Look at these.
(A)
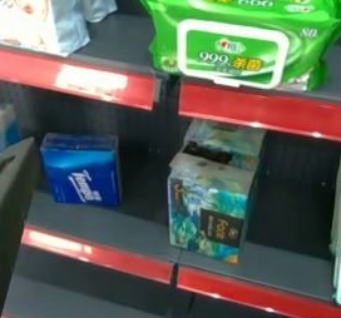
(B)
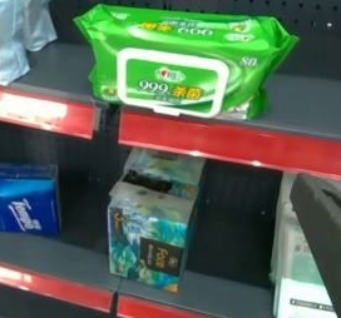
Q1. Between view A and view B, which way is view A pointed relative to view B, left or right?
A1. left

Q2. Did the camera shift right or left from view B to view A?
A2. left

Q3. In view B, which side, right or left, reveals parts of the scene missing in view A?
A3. right

